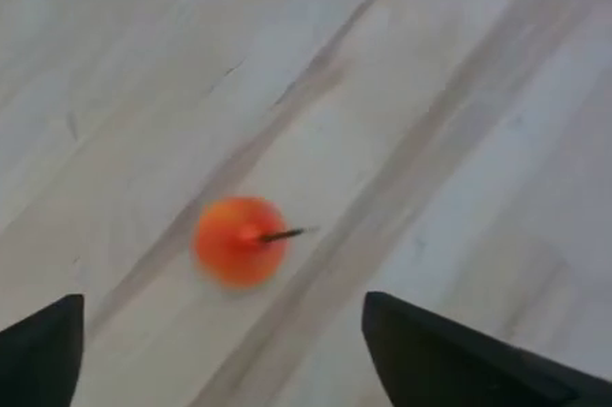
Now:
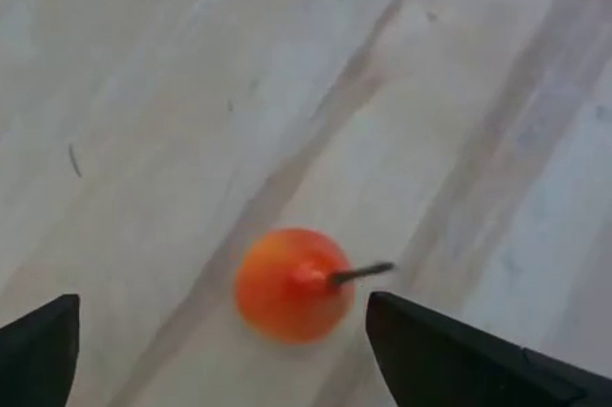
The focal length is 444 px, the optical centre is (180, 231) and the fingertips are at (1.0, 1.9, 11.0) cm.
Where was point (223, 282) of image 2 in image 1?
[188, 232]
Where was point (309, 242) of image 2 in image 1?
[254, 210]
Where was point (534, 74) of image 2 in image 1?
[470, 82]
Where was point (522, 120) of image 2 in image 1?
[451, 122]
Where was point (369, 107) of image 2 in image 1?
[327, 98]
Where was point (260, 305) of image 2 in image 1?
[210, 255]
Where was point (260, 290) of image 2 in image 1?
[211, 244]
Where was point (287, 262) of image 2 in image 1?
[234, 224]
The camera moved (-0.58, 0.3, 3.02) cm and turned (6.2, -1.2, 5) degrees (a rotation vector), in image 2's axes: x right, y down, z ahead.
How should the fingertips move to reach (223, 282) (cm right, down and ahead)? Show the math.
Match in image 1: (188, 232)
Lens distortion: small
Without the rotation = (188, 232) rotated by (-6.2, 1.2, -5) degrees = (200, 279)
Shift in x = 200 - 223 = -23 px
Pixels from centre = 200 - 180 = 20 px
Depth = (focal length * move right - pixels from centre * move ahead) / shift = (444 * (-0.58) - 20 * 3.02) / (-23) = (-257.52 - 60.4) / (-23) = -317.92 / (-23) = 13.8 cm
Right of the camera = (x - centre x) * depth / focal length = (223 - 180) * 13.8 / 444 = 1.3 cm
Down from the camera = (y - centre y) * depth / focal length = (282 - 231) * 13.8 / 444 = 1.6 cm
From the fingertips = (right, down, depth) - fingertips = (1.3, 1.6, 13.8) - (1.0, 1.9, 11.0) = (0.3, -0.3, 2.8) cm
Between the fingers? no
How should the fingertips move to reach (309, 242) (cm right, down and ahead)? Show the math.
Match in image 1: (254, 210)
Lens distortion: small
Without the rotation = (254, 210) rotated by (-6.2, 1.2, -5) degrees = (264, 251)
Shift in x = 264 - 309 = -45 px
Pixels from centre = 264 - 180 = 84 px
Depth = (focal length * move right - pixels from centre * move ahead) / shift = (444 * (-0.58) - 84 * 3.02) / (-45) = (-257.52 - 253.68) / (-45) = -511.2 / (-45) = 11.4 cm
Right of the camera = (x - centre x) * depth / focal length = (309 - 180) * 11.4 / 444 = 3.3 cm
Down from the camera = (y - centre y) * depth / focal length = (242 - 231) * 11.4 / 444 = 0.3 cm
From the fingertips = (right, down, depth) - fingertips = (3.3, 0.3, 11.4) - (1.0, 1.9, 11.0) = (2.3, -1.6, 0.4) cm
Between the fingers? maybe
